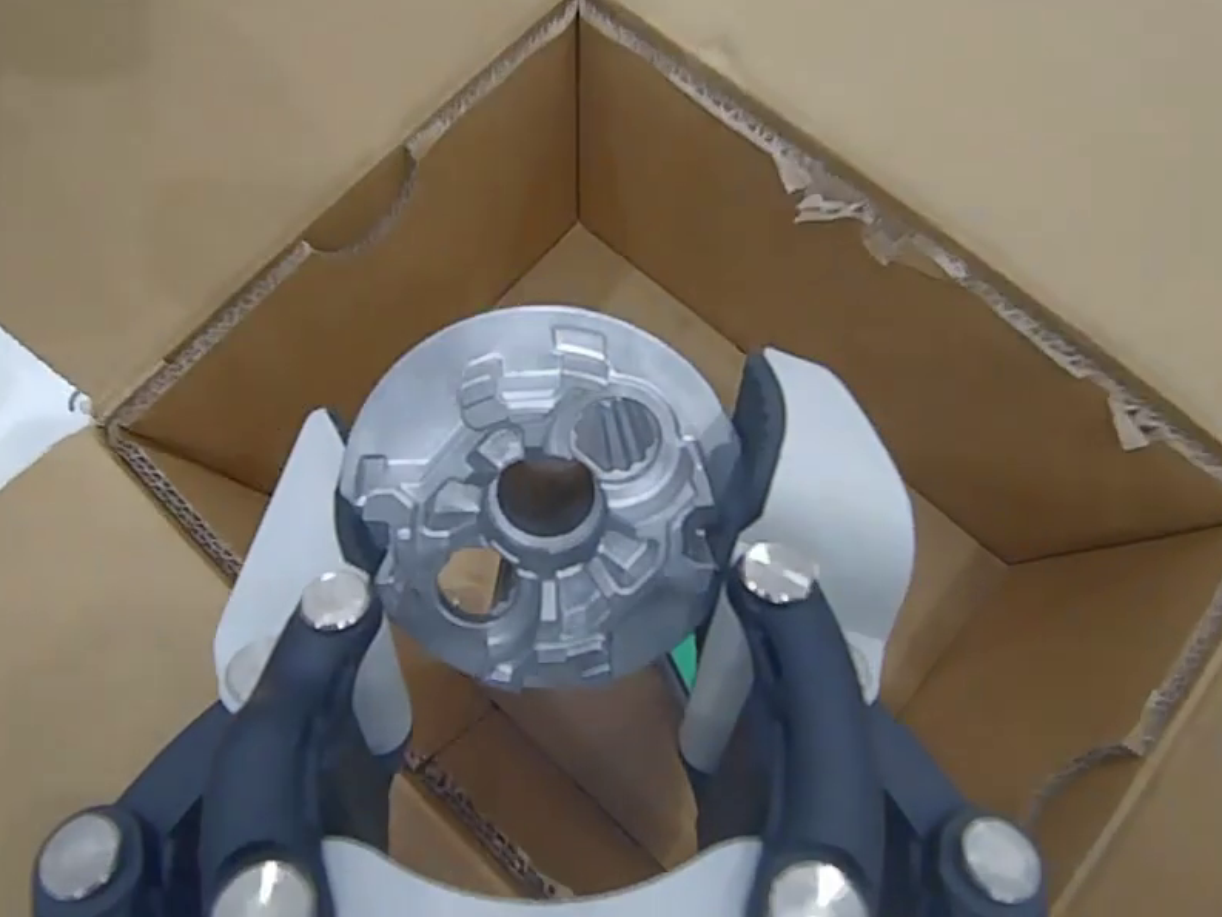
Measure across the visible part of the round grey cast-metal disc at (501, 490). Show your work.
Real span ≈ 5.1 cm
Endpoints: (344, 465), (708, 525)
Apparent span = sqrt((708 - 344)^2 + (525 - 465)^2) = 369 px
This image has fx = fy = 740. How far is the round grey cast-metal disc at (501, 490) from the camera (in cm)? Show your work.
Depth = focal length * real span / apparent span = 740 * 5.1 / 369 = 10.2 cm
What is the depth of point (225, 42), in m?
0.229
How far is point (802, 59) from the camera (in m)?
0.253
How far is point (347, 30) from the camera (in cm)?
24.3
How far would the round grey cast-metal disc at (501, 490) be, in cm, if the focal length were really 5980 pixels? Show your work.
Depth = focal length * real span / apparent span = 5980 * 5.1 / 369 = 82.7 cm
